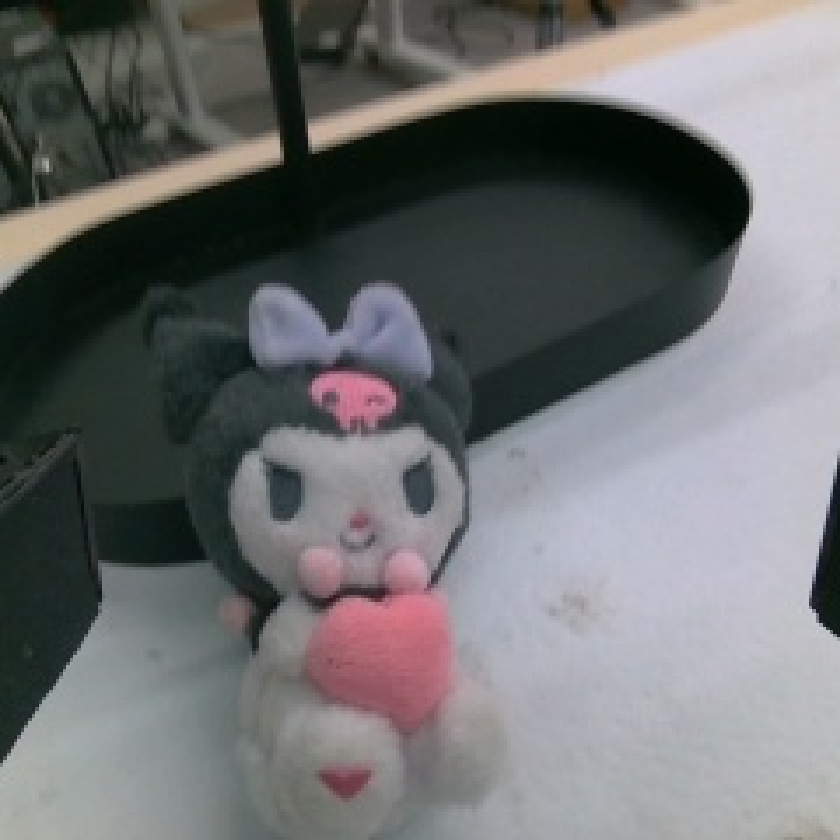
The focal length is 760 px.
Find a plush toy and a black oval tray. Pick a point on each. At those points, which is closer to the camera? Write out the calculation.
Plush toy: pixel (320, 414), depth ≈ 15.8 cm
Black oval tray: pixel (544, 211), depth ≈ 33.0 cm
Compare the depths: 15.8 < 33.0
Closer to the camera: plush toy
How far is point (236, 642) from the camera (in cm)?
19.9
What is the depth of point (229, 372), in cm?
17.6
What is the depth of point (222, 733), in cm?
18.2
